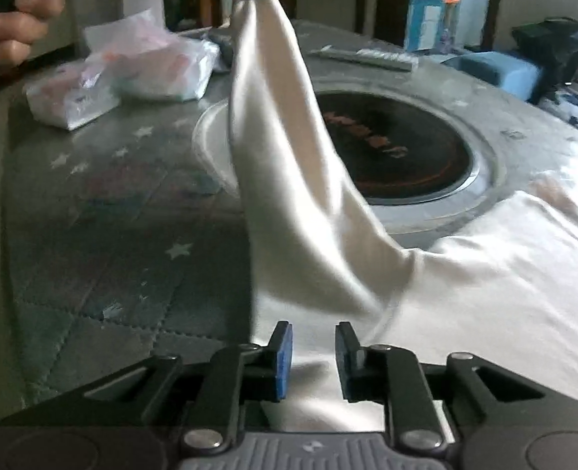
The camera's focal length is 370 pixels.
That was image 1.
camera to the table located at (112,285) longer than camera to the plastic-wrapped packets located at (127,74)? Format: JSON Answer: {"value": false}
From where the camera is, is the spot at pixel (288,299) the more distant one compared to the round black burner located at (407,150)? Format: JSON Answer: {"value": false}
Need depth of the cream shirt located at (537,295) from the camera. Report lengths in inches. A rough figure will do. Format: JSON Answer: {"value_in": 8}
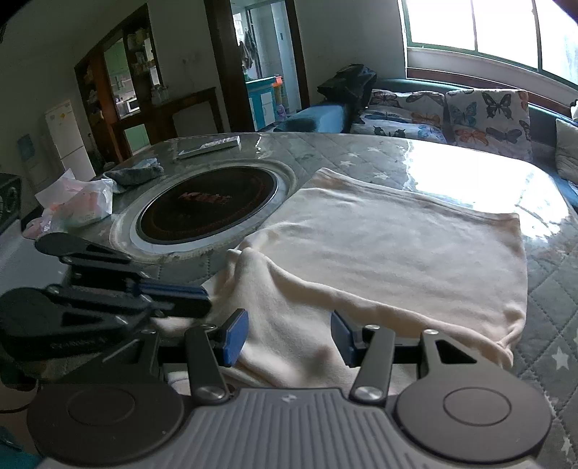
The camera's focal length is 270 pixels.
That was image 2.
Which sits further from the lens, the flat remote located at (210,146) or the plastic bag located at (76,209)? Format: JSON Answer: {"value": "flat remote"}
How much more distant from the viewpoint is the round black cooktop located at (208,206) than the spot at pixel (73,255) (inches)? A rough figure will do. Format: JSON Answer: {"value_in": 9}
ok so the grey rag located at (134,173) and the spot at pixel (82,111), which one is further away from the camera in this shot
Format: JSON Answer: {"value": "spot at pixel (82,111)"}
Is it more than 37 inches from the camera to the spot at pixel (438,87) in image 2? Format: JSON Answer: {"value": true}
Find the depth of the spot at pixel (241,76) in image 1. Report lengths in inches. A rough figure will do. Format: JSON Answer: {"value_in": 8}
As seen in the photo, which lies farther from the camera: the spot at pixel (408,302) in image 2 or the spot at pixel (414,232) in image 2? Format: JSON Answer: {"value": "spot at pixel (414,232) in image 2"}
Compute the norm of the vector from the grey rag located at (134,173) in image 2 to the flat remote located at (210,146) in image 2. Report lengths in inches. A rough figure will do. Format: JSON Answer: {"value_in": 8}
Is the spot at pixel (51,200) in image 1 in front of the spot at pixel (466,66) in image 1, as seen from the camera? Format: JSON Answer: {"value": true}
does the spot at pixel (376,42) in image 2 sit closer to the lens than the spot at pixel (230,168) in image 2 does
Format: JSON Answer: {"value": false}
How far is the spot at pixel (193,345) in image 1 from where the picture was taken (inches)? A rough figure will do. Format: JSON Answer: {"value_in": 7}
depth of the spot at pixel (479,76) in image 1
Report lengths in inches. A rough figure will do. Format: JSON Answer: {"value_in": 42}
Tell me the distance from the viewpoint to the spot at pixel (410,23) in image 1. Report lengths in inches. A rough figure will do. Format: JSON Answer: {"value_in": 100}
